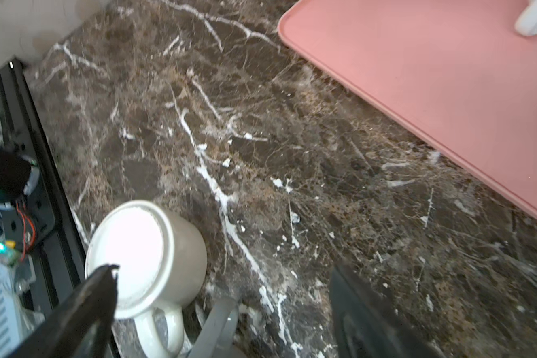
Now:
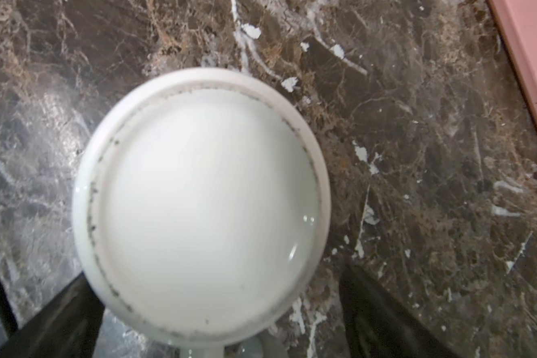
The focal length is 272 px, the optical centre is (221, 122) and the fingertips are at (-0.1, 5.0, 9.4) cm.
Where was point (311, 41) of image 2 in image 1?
[232, 138]
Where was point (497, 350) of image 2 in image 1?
[449, 294]
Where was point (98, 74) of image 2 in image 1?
[139, 195]
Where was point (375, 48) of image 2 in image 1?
[268, 125]
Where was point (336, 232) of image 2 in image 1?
[276, 235]
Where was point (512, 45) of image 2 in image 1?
[350, 87]
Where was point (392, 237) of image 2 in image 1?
[316, 227]
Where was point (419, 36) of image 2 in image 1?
[292, 108]
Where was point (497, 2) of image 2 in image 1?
[331, 71]
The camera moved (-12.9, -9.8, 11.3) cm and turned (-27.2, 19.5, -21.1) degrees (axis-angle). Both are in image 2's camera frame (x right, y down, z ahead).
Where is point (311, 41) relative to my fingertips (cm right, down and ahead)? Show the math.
Same point in image 1: (232, 138)
Lens distortion: small
With the camera's turn undone = (232, 138) rotated by (27.2, -19.5, 21.1) degrees = (153, -15)
Disparity in x = 153 - 311 = -158 px
Pixels from centre = 153 - 221 = -68 px
Depth = (focal length * move right - pixels from centre * move ahead) / disparity = (272 * (-12.9) - (-68) * 11.3) / (-158) = (-3508.8 - (-768.4)) / (-158) = -2740.4 / (-158) = 17.3 cm
Right of the camera ~ 5.7 cm
Down from the camera ~ -4.8 cm
Offset = (right, down, depth) - fingertips = (5.7, -4.8, 17.3) - (-0.1, 5.0, 9.4) = (5.8, -9.8, 7.9) cm
If I closed now, would that point be between the fingertips? no
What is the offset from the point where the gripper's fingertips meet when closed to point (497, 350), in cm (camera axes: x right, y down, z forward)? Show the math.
Same point in image 1: (449, 294)
Lens distortion: small
With the camera's turn undone = (449, 294) rotated by (27.2, -19.5, 21.1) degrees = (268, 169)
Disparity in x = 268 - 497 = -229 px
Pixels from centre = 268 - 221 = 47 px
Depth = (focal length * move right - pixels from centre * move ahead) / disparity = (272 * (-12.9) - 47 * 11.3) / (-229) = (-3508.8 - 531.1) / (-229) = -4039.9 / (-229) = 17.6 cm
Right of the camera ~ 17.9 cm
Down from the camera ~ 13.9 cm
Offset = (right, down, depth) - fingertips = (17.9, 13.9, 17.6) - (-0.1, 5.0, 9.4) = (18.0, 8.9, 8.2) cm
If I closed now, would that point be between the fingertips? no
